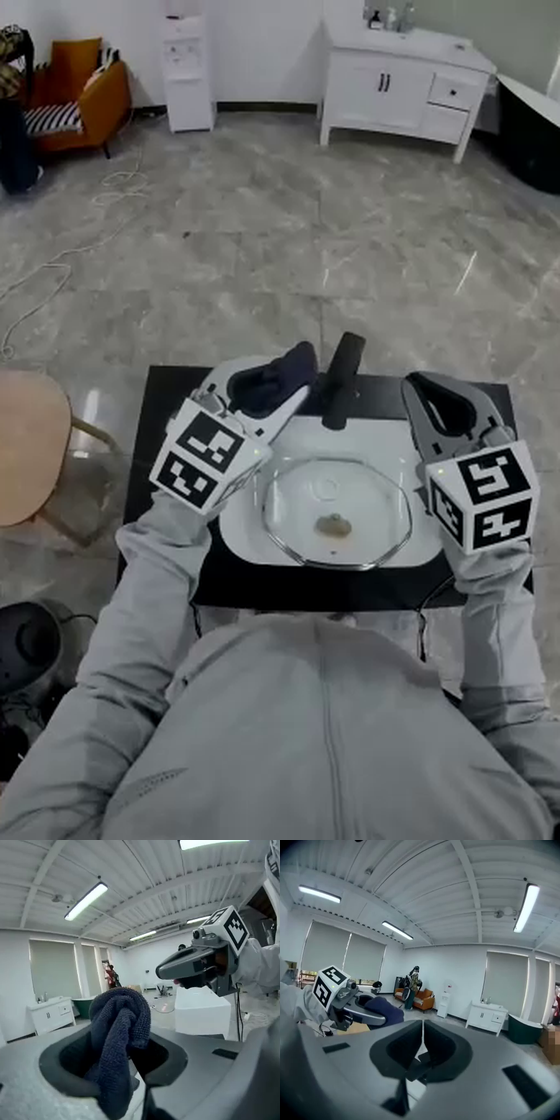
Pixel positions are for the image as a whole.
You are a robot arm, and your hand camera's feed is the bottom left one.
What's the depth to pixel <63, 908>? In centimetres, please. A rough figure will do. ~150 centimetres
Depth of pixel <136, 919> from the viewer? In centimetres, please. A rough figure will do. ~312 centimetres
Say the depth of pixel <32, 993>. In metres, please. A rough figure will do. ~1.52 metres
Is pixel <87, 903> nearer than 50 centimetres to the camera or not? Nope
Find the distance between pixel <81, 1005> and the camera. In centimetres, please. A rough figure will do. ~239 centimetres
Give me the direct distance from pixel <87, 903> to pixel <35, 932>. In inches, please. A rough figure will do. ~73 inches
